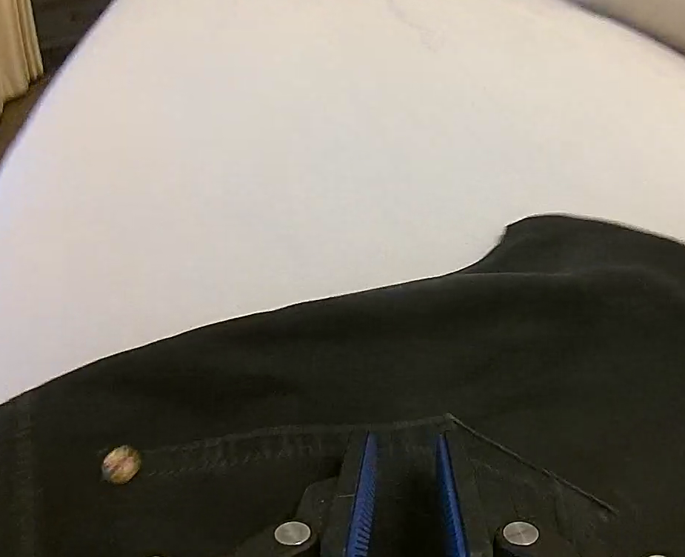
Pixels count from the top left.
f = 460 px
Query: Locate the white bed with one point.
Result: 343,133
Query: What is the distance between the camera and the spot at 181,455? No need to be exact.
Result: ~116 mm.
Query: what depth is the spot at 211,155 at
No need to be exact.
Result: ~271 mm.
